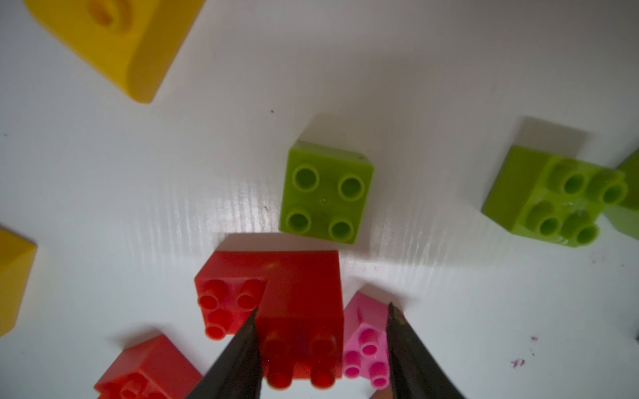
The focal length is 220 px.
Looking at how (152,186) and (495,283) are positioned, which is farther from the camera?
(495,283)

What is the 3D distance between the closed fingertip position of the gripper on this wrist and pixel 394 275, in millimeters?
47

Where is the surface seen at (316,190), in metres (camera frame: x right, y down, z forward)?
(-0.003, -0.002, 0.082)

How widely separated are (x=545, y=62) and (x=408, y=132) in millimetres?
60

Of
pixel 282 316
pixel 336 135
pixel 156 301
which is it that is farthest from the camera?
pixel 156 301

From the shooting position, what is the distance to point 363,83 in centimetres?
9.1

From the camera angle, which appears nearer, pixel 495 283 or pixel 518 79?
pixel 518 79

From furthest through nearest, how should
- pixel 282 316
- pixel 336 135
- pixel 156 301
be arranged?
pixel 156 301
pixel 336 135
pixel 282 316

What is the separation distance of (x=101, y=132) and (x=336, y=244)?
111 mm

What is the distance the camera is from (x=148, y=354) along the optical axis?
12.0 cm

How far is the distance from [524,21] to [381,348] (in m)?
0.14

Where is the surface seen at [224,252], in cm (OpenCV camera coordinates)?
(-5.0, 2.6, 11.1)

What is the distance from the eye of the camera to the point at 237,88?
90 millimetres

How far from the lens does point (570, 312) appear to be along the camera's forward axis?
13.4 cm

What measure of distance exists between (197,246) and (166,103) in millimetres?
62

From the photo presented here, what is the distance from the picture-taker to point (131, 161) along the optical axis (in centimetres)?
9.6

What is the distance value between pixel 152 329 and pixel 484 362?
0.20m

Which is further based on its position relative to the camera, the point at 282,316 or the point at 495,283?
the point at 495,283

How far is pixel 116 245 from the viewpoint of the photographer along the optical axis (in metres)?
0.11

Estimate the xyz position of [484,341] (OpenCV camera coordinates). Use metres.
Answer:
(0.099, 0.085, 0.139)

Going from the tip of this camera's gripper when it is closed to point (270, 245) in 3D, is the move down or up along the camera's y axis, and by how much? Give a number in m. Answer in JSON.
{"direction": "up", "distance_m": 0.027}

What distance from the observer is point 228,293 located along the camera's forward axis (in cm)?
9.9

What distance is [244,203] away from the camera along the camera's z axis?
0.10 m

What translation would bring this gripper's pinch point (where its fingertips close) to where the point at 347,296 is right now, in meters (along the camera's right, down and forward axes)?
(0.012, 0.002, 0.029)

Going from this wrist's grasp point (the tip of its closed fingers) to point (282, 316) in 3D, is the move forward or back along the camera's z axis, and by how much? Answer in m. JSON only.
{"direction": "back", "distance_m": 0.018}

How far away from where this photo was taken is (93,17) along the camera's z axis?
6.8 centimetres

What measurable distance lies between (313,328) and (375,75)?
93mm
